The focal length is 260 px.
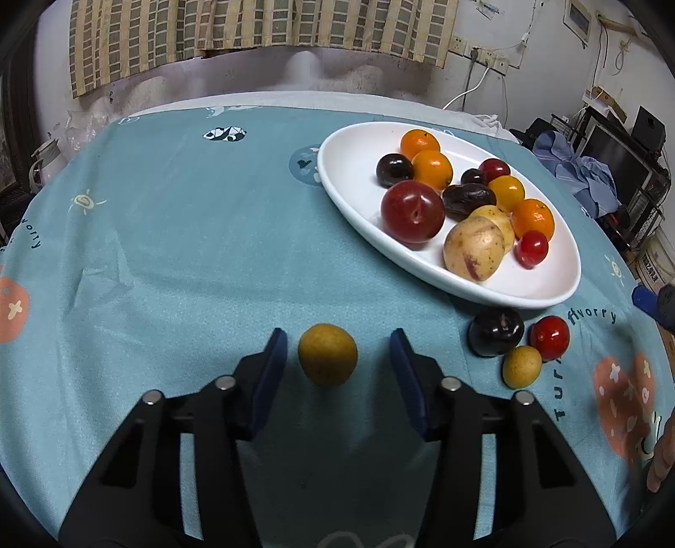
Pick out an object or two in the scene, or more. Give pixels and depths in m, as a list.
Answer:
- teal printed cloth (176, 236): 0.157 m
- white oval plate (346, 186): 0.199 m
- small yellow fruit (521, 366): 0.109 m
- red tomato (549, 337): 0.118 m
- dark plum (496, 332): 0.114 m

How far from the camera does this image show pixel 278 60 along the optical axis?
2.276ft

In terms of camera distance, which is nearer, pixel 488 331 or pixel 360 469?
pixel 360 469

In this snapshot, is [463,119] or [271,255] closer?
[271,255]

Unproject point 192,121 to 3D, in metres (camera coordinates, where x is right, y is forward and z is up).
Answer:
(-0.220, 0.302, 0.222)

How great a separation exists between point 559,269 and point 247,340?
24.4 centimetres

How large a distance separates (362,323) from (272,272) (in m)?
0.060

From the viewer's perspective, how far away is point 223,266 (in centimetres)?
14.8

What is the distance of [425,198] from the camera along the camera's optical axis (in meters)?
0.147

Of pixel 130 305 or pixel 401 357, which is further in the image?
pixel 130 305

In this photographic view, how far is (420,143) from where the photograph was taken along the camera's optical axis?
0.238 metres

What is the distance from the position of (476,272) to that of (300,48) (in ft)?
3.176

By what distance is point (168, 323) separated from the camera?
0.388 feet

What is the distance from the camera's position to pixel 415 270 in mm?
130

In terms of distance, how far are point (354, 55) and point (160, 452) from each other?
1.074 metres

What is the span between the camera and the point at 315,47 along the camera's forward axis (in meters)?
0.674

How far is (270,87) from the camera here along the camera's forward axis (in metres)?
0.772

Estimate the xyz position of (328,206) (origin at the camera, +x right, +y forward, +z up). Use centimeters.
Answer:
(-0.7, 19.4, 4.7)
